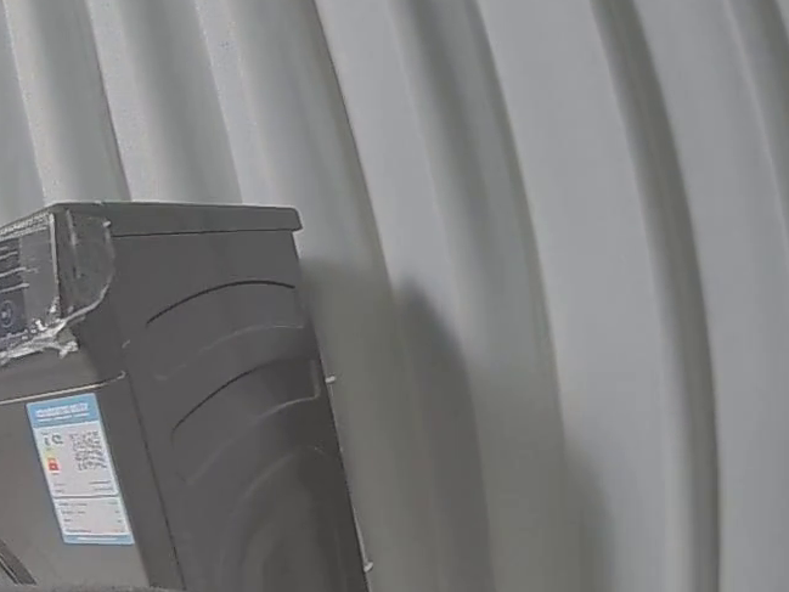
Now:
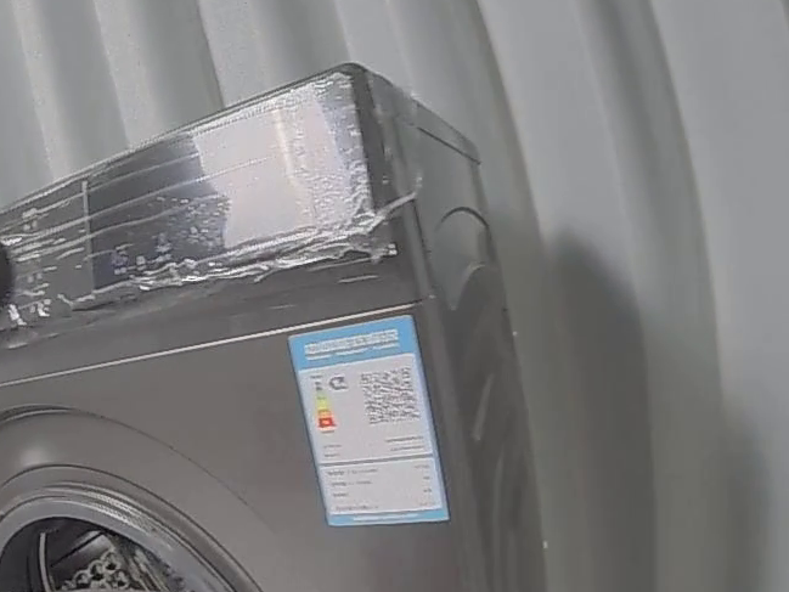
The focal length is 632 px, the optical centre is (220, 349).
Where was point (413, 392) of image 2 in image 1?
[101, 448]
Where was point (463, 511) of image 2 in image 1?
[150, 537]
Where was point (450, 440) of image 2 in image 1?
[135, 484]
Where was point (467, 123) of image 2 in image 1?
[301, 189]
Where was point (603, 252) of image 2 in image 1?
[435, 300]
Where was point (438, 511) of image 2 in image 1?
[127, 536]
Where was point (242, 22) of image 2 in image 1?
[128, 90]
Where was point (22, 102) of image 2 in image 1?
out of view
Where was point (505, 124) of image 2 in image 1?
[354, 181]
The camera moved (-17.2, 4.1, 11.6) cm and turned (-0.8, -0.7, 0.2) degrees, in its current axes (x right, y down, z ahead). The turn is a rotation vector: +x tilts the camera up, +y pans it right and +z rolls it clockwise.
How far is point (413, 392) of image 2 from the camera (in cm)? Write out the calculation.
Same point in image 1: (101, 448)
Lens distortion: small
Corrected for the turn = (101, 448) rotated by (0.8, 0.7, -0.2) degrees = (110, 439)
Shift in x = 110 - 413 = -303 px
Pixels from centre = 110 - 220 = -110 px
Depth = (focal length * move right - pixels from centre * move ahead) / shift = (632 * (-17.2) - (-110) * 11.6) / (-303) = (-10870.4 - (-1276)) / (-303) = -9594.4 / (-303) = 31.7 cm
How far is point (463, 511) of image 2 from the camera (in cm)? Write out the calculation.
Same point in image 1: (150, 537)
Lens distortion: too large to triangulate
Depth ≈ 31.8 cm
